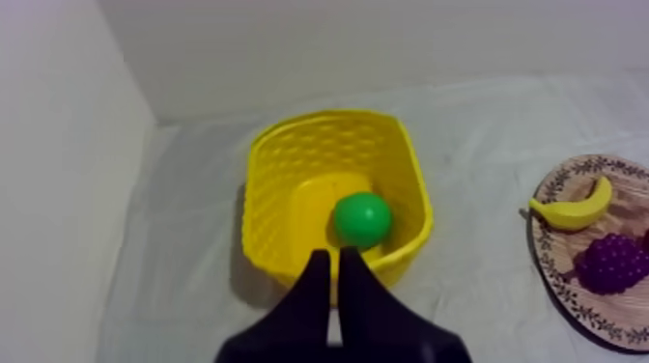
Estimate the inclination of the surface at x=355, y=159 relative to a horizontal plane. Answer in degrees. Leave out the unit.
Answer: 80
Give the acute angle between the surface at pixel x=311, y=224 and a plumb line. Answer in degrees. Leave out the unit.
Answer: 89
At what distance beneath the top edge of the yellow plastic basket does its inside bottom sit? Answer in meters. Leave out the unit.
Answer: 0.111
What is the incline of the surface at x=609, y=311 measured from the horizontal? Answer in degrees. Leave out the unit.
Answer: 10
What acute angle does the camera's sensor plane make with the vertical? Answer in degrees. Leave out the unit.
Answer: 49
